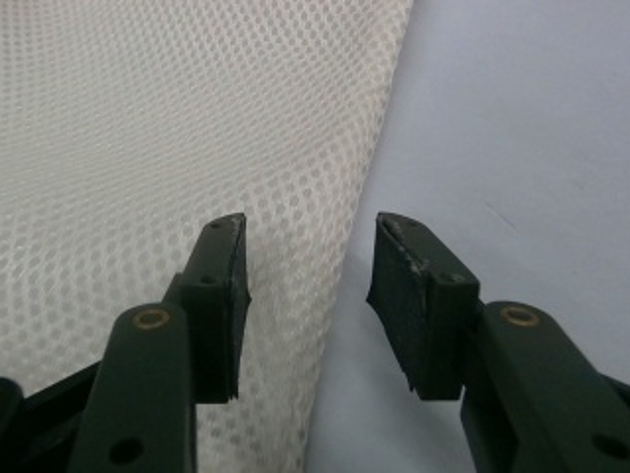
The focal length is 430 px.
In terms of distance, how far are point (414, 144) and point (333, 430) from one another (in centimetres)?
9.1

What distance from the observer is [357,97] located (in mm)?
149

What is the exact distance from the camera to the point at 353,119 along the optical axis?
14.3 centimetres

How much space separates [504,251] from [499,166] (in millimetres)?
29

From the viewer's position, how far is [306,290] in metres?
0.109

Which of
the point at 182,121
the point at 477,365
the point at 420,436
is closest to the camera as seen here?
the point at 477,365

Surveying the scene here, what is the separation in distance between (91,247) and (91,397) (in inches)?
3.02

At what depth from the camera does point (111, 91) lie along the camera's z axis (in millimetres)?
167

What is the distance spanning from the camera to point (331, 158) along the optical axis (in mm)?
133

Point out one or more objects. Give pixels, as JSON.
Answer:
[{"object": "mesh", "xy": [65, 148]}]

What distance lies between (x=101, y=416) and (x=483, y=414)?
55 mm

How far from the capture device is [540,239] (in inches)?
4.98

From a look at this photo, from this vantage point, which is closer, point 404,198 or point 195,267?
point 195,267

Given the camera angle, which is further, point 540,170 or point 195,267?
point 540,170

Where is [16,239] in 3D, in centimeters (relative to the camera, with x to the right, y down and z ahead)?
(-9.0, 0.1, 12.2)

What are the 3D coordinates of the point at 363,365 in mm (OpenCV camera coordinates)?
(13, 35, 117)

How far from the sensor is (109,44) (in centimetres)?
17.6

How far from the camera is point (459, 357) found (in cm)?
7.7
